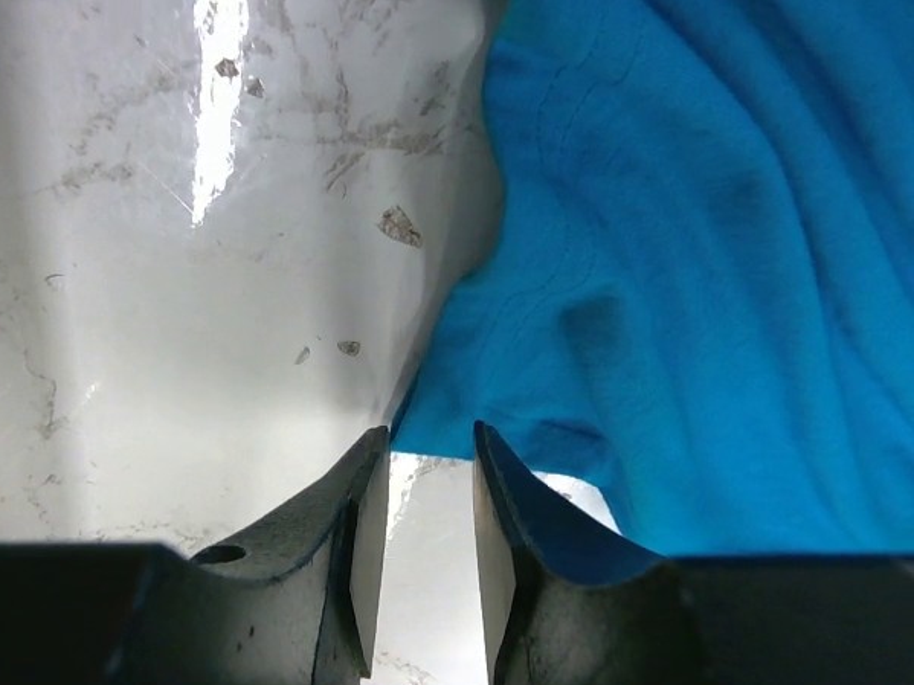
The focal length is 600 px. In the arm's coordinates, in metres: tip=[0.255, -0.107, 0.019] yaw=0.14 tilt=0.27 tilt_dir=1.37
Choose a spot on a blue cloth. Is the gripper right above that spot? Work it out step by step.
Blue cloth: at (681, 333)
Spot straight below the gripper: (423, 411)
Gap right in the image ≈ 0.065 m
Gap up in the image ≈ 0.021 m
Image right, in the arm's axes = (cos(yaw), sin(yaw)) = (cos(0.14), sin(0.14)) = (0.990, 0.140)
Image up, in the arm's axes = (-sin(yaw), cos(yaw)) = (-0.140, 0.990)
Move = gap right × image right + gap up × image up = 0.065 × (0.990, 0.140) + 0.021 × (-0.140, 0.990) = (0.061, 0.030) m
Target = tip + move = (0.255, -0.107) + (0.061, 0.030) = (0.316, -0.077) m
Distance to move = √(0.061² + 0.030²) = 0.068 m
Lined up (within 0.02 m)? 0.068 ≥ 0.02, so no
